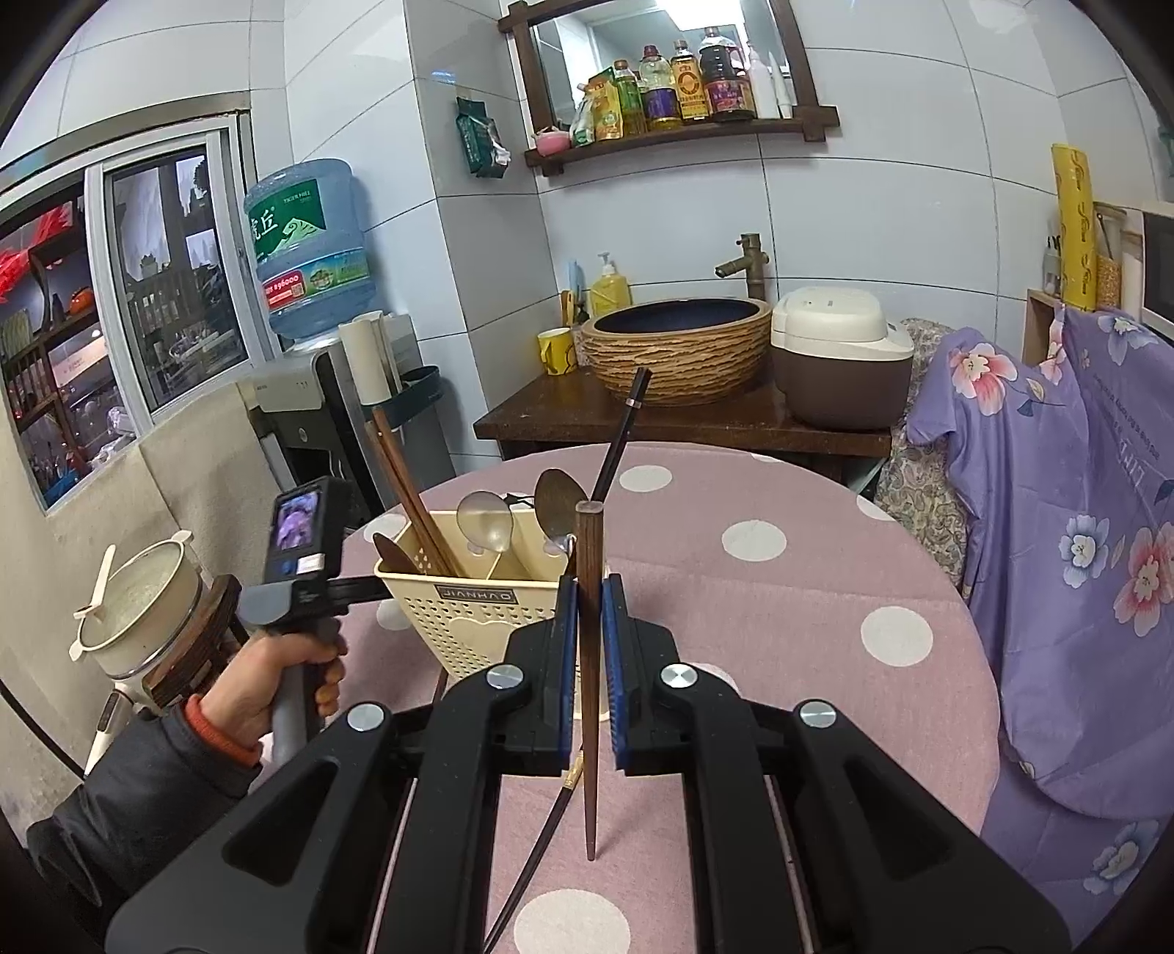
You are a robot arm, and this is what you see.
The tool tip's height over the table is 8 in.
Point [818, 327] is 7 in above the table.
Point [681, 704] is 9 in above the table.
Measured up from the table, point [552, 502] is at 6 in.
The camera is 12 in above the table.
